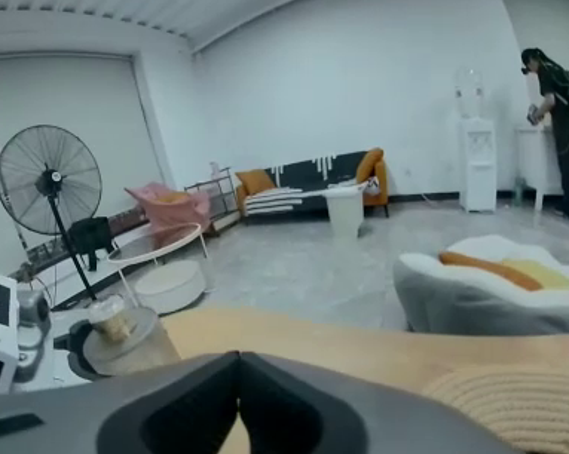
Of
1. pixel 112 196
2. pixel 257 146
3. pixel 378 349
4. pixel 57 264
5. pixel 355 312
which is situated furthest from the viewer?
pixel 257 146

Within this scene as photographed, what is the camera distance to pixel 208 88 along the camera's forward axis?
9.869ft

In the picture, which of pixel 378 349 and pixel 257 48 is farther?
pixel 257 48

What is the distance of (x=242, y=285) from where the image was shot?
1.458 m

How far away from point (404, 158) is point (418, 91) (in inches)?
30.33

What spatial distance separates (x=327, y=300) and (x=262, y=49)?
3140 millimetres

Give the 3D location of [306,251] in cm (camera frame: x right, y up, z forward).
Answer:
(18.2, -19.7, 181.4)

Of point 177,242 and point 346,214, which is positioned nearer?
point 177,242

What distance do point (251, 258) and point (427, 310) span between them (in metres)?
1.439

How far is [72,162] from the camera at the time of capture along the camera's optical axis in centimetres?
121.5

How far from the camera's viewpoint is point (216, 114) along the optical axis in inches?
122.93

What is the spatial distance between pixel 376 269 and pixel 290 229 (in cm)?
119.6

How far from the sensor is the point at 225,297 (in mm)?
1341

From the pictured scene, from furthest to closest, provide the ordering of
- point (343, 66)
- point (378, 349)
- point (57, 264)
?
point (343, 66)
point (57, 264)
point (378, 349)

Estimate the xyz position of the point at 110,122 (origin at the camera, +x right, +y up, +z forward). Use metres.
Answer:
(-1.924, 1.251, 1.973)

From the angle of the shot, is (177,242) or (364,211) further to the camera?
(364,211)

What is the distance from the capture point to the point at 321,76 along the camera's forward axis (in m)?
2.500

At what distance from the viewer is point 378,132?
2.521 metres

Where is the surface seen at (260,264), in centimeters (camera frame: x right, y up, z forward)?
(-18.2, -29.6, 172.2)

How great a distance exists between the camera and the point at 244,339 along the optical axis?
39.4 cm

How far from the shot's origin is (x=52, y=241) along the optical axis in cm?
143.6

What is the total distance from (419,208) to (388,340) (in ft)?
7.948

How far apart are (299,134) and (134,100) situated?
2166 mm
